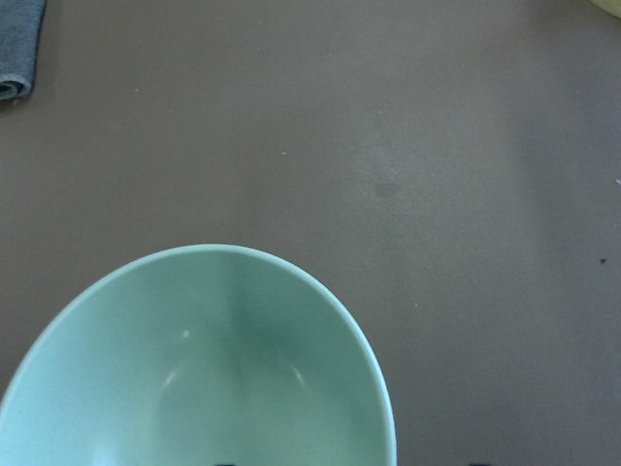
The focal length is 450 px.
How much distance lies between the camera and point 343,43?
0.928ft

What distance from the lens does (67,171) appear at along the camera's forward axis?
0.885 ft

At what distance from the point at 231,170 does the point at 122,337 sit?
10.9cm

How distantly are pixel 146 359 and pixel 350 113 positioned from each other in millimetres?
168

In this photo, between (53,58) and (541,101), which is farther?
(53,58)

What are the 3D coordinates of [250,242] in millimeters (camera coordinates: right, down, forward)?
(-32, 6, 232)

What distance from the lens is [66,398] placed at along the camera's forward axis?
0.557 ft

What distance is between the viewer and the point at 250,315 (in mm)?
188

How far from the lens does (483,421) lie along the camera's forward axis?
0.18 meters

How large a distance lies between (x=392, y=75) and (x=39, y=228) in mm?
223

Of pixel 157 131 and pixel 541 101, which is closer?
pixel 541 101

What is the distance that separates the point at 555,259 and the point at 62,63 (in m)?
0.33

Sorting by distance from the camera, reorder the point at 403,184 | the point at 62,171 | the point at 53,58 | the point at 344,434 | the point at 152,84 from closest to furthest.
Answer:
the point at 344,434
the point at 403,184
the point at 62,171
the point at 152,84
the point at 53,58

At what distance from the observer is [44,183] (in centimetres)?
26.8

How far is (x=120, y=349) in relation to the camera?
0.604 feet

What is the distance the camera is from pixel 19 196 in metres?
0.27

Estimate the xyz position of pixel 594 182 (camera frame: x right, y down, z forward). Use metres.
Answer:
(0.139, -0.024, 0.220)

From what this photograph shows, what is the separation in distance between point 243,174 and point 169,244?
55mm

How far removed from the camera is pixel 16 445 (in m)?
0.15

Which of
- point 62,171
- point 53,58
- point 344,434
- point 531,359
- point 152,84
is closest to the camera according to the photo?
point 344,434

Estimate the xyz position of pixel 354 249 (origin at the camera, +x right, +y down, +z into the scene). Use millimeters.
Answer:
(21, 9, 222)

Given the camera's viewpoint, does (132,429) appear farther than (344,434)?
Yes

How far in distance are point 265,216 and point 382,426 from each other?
0.417 feet
